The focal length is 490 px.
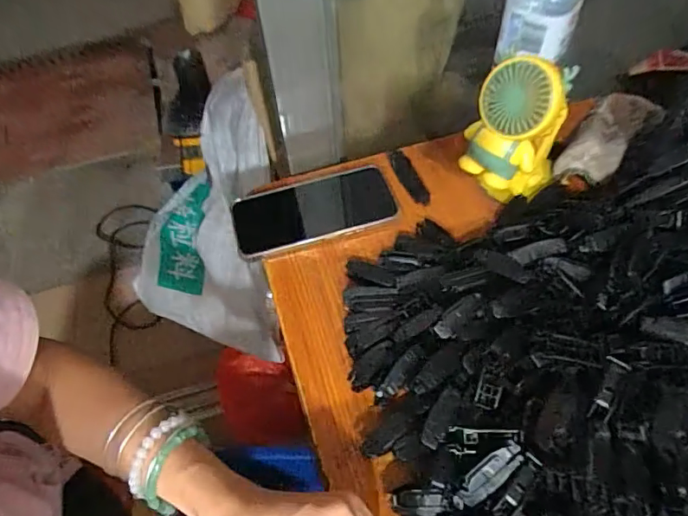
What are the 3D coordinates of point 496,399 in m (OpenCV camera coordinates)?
(0.106, 0.099, 0.343)

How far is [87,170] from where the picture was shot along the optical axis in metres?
1.441

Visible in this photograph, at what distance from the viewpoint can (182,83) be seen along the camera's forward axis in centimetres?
129.6

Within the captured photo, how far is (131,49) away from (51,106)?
359 mm

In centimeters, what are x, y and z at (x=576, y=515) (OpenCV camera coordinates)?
(14.1, 15.7, 30.1)

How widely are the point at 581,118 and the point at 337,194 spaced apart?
1.012ft

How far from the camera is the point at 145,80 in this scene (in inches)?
66.41

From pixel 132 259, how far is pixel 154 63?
0.856 metres

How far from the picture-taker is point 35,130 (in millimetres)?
1578

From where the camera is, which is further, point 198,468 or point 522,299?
point 522,299

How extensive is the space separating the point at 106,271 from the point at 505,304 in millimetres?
1107

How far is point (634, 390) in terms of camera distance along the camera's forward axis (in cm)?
32.5

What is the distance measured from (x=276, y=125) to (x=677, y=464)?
0.578m

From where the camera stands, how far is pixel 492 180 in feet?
1.501

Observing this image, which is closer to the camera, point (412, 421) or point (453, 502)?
point (453, 502)

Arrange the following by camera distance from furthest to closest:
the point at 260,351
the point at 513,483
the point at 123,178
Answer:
the point at 123,178 → the point at 260,351 → the point at 513,483

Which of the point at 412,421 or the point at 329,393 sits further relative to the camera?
the point at 329,393

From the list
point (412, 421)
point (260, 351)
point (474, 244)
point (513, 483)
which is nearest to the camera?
point (513, 483)

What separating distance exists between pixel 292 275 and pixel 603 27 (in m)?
0.823

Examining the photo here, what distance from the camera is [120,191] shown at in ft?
4.489

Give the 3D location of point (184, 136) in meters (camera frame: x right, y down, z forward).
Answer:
(-0.375, -0.285, 1.145)

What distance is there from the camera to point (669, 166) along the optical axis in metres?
0.412

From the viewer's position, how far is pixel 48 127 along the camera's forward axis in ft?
5.139
